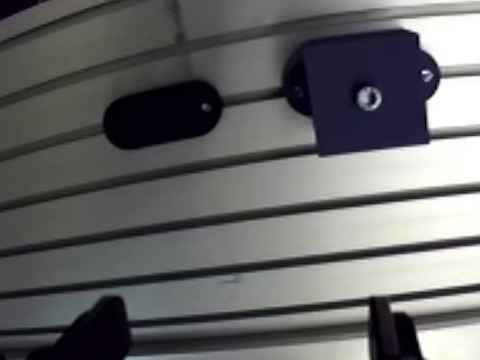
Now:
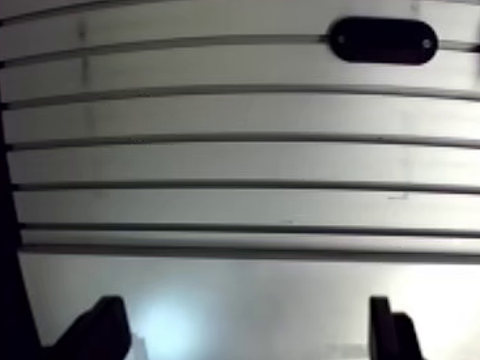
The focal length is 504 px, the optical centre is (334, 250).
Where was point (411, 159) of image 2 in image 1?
[231, 238]
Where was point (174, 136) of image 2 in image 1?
[14, 249]
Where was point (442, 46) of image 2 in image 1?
[230, 102]
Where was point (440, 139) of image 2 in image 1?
[261, 208]
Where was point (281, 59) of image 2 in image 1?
[73, 159]
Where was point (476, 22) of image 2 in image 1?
[267, 60]
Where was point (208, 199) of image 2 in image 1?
[59, 303]
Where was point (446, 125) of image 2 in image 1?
[260, 193]
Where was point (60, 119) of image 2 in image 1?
out of view
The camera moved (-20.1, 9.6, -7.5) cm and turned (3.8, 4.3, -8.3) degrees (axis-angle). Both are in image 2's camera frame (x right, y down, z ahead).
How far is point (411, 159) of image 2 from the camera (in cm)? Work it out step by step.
In image 1: (231, 238)
Lens distortion: small
With the camera's turn undone = (231, 238) rotated by (-3.8, -4.3, 8.3) degrees = (192, 254)
Parallax in x = 192 - 411 = -219 px
Pixels from centre = 192 - 334 = -142 px
Depth = (focal length * move right - pixels from centre * move ahead) / parallax = (504 * (-20.1) - (-142) * (-7.5)) / (-219) = (-10130.4 - 1065) / (-219) = -11195.4 / (-219) = 51.1 cm
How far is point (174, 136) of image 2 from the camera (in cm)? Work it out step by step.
In image 1: (14, 249)
Lens distortion: too large to triangulate
Depth by eye ≈ 50.1 cm
